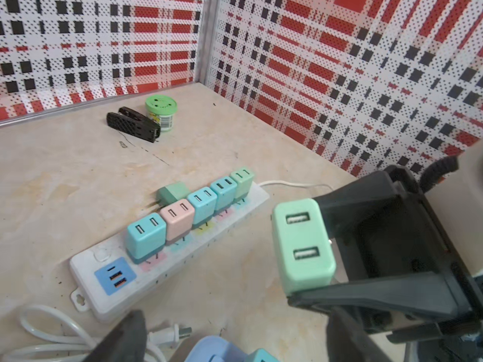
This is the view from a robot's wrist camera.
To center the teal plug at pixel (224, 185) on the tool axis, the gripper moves 13 millimetres to the left and 92 millimetres down.
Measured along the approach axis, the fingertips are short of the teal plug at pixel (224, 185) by 272 millimetres.
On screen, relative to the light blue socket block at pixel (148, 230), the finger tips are lower.
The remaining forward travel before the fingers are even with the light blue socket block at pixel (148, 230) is 176 millimetres.
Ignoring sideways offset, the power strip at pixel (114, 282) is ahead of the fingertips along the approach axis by 148 millimetres.
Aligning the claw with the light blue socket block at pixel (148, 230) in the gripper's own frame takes 97 millimetres to the left and 93 millimetres down.
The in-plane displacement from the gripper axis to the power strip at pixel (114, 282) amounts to 133 millimetres to the left and 139 millimetres down.
